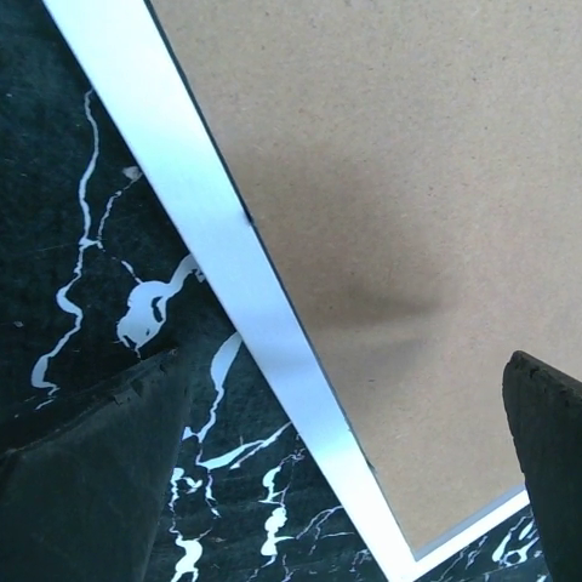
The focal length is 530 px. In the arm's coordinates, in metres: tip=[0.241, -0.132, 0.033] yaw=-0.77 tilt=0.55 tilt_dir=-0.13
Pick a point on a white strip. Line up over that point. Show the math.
White strip: at (108, 27)
Going straight down, the gripper lands at: (332, 339)
Gap right in the picture ≈ -0.043 m
Gap up in the picture ≈ 0.085 m
Picture right, in the arm's axes = (cos(yaw), sin(yaw)) = (cos(-0.77), sin(-0.77)) = (0.718, -0.696)
Picture up, in the arm's axes = (-sin(yaw), cos(yaw)) = (0.696, 0.718)
Move = gap right × picture right + gap up × picture up = -0.043 × (0.718, -0.696) + 0.085 × (0.696, 0.718) = (0.028, 0.091) m
Target = tip + move = (0.241, -0.132) + (0.028, 0.091) = (0.269, -0.041) m
Distance to move = √(0.028² + 0.091²) = 0.095 m
Lined up before moving (within 0.02 m)? 0.095 ≥ 0.02, so no
